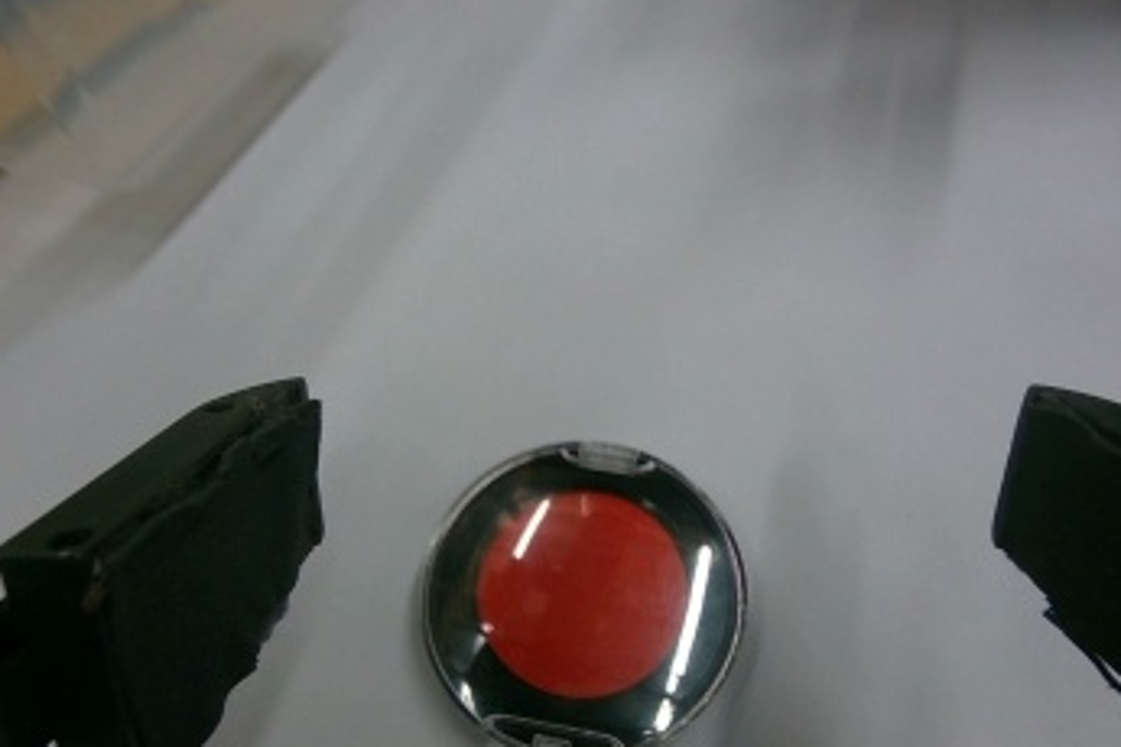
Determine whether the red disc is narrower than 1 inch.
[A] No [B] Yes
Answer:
A
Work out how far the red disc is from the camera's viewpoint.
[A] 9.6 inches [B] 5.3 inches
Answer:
B
